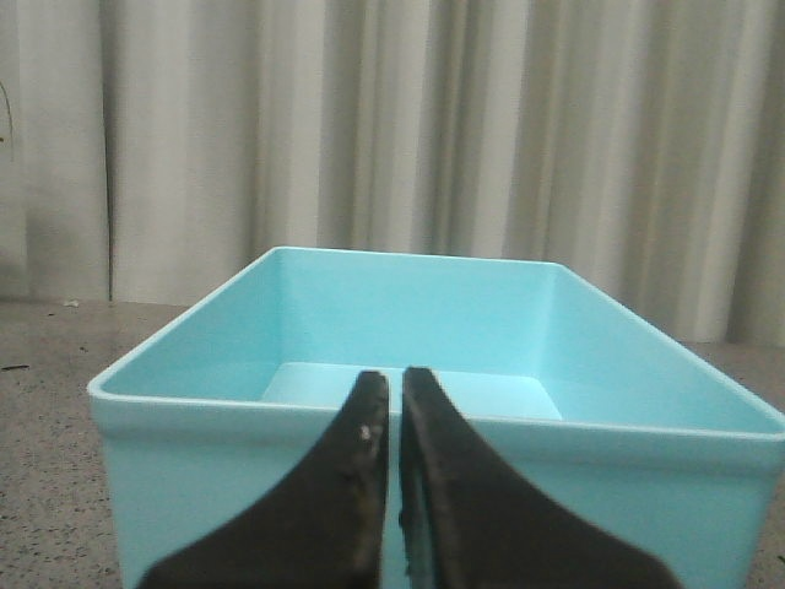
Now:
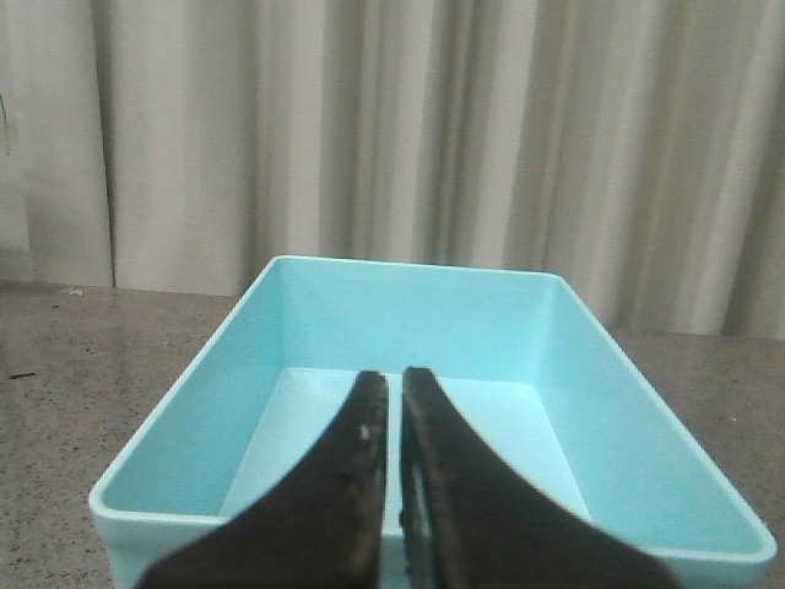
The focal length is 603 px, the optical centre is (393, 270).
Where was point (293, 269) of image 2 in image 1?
[290, 260]
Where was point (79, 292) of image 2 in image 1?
[75, 303]
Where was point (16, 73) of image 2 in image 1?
[24, 86]
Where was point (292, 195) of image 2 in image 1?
[291, 206]
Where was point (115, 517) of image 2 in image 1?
[116, 398]
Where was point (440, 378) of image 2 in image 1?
[440, 376]
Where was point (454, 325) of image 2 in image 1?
[454, 316]
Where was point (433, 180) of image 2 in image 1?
[430, 191]
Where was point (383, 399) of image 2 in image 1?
on the gripper
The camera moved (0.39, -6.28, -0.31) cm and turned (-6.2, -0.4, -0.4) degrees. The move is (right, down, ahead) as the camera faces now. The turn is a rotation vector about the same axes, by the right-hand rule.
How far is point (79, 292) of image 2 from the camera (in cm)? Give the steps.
In image 1: (75, 303)
Lens distortion: small
With the camera's turn undone = (75, 303) rotated by (6.2, 0.4, 0.4) degrees = (80, 235)
Disparity in y = 235 - 292 = -57 px
Pixels from centre = 235 - 270 = -35 px
Depth = (focal length × move down - pixels from centre × move ahead) / disparity = (603 × (-6.28) - (-35) × (-0.31)) / (-57) = (-3786.84 - 10.85) / (-57) = -3797.69 / (-57) = 66.6 cm
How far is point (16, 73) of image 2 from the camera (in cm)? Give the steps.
In image 1: (24, 86)
Lens distortion: small
With the camera's turn undone = (24, 86) rotated by (6.2, 0.4, 0.4) degrees = (17, 10)
Disparity in y = 10 - 73 = -63 px
Pixels from centre = 10 - 270 = -260 px
Depth = (focal length × move down - pixels from centre × move ahead) / disparity = (603 × (-6.28) - (-260) × (-0.31)) / (-63) = (-3786.84 - 80.6) / (-63) = -3867.44 / (-63) = 61.4 cm
